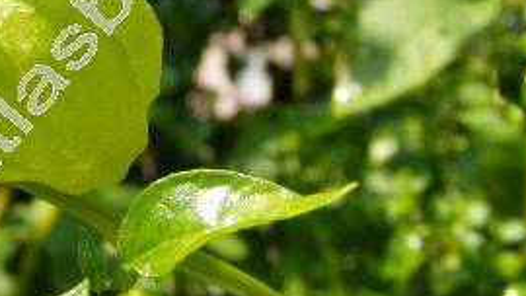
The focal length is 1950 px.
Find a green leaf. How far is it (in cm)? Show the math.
Position in the image: (203, 215)
Edges: (119, 236), (353, 185)
Span in the image = √((353 - 119)² + (236 - 185)²) = 239 px
True span ≈ 3.0 cm
Distance from the camera = focal length · true span / span in the image = 1950 · 3.0 / 239 = 24.5 cm
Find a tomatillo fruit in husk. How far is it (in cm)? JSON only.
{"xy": [37, 59], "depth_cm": 25.3}
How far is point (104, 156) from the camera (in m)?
0.258
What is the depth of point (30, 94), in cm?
25.2
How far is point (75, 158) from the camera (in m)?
0.255
